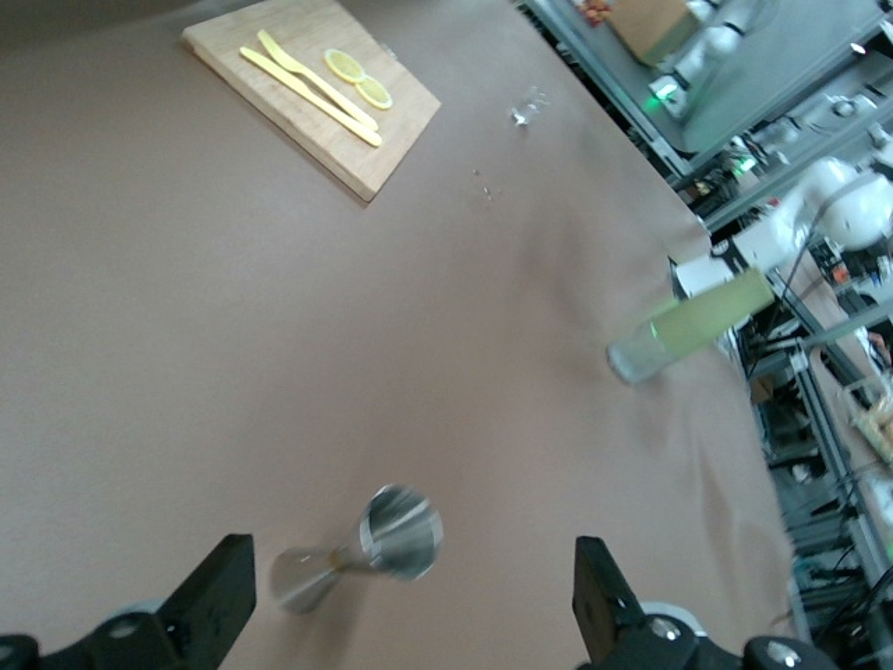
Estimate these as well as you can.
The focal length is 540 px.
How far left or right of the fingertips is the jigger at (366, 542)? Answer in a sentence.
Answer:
The left/right displacement of the jigger at (366, 542) relative to the tool tip is 3.5 cm to the left.
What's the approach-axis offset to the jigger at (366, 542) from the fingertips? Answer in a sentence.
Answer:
Along the gripper's pointing direction, the jigger at (366, 542) lies ahead of the fingertips by 11.7 cm.
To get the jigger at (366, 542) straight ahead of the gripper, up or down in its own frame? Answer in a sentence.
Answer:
To aim directly at the jigger at (366, 542), the end effector must shift, in its own frame, down.
